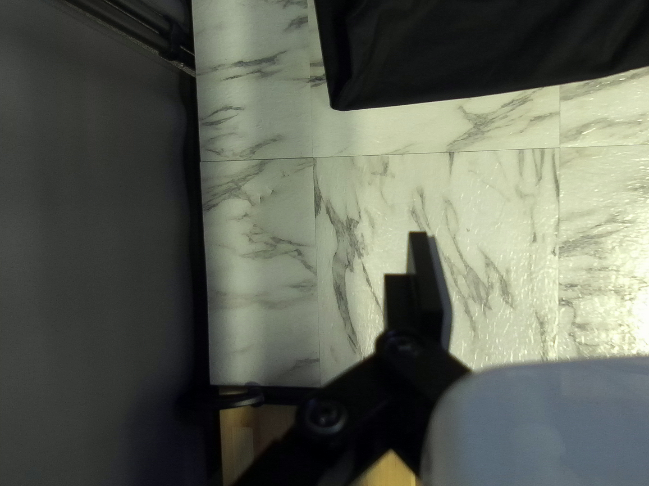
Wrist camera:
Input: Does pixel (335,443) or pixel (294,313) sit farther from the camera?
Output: Pixel (294,313).
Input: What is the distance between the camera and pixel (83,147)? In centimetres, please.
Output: The depth is 50.9 cm.
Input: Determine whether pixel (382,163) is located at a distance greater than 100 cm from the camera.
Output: No.
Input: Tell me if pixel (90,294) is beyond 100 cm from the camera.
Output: No.
